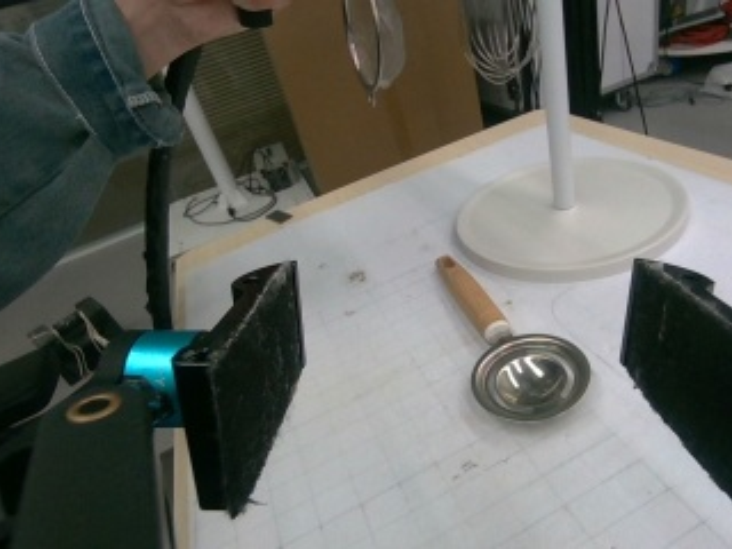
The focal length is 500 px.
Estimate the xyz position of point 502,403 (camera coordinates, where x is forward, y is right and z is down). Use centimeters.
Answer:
(29.4, 8.3, 7.8)

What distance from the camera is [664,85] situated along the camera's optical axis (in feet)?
7.781

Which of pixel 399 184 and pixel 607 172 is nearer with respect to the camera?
pixel 607 172

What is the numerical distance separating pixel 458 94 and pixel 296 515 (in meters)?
1.994

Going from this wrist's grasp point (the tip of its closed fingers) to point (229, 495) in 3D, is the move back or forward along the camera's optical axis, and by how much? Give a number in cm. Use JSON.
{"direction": "back", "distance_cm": 3.8}

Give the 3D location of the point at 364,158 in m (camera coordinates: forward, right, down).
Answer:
(2.053, 0.002, -0.475)

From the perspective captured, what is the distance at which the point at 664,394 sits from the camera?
87 millimetres

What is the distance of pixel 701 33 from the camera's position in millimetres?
2321

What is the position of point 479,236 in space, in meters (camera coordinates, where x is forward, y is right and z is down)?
(0.455, 0.106, -0.035)

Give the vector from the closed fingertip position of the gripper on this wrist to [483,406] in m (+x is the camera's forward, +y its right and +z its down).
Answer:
(0.182, 0.052, 0.073)

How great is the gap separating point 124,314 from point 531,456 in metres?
2.126

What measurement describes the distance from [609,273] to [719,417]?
1.079 ft

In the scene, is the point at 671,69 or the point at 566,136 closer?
the point at 566,136

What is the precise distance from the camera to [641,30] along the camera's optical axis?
2161mm

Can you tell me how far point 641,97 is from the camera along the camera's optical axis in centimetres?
234.4

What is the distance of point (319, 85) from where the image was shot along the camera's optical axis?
186.9cm

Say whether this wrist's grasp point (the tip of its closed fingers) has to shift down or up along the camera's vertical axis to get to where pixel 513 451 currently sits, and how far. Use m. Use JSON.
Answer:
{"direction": "down", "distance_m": 0.095}

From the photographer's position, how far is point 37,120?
14.08 inches

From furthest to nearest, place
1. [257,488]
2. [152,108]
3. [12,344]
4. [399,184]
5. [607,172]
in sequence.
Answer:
[12,344], [399,184], [607,172], [152,108], [257,488]

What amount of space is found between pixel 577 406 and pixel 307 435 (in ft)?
0.572

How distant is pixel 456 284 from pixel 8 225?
0.322m

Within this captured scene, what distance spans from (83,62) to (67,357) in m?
1.606

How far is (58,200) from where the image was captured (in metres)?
0.379

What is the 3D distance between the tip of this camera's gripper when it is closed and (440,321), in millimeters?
283

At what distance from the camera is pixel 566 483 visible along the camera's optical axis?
25.1cm

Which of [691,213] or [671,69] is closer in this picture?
[691,213]

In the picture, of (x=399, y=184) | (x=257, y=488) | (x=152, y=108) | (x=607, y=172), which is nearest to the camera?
(x=257, y=488)
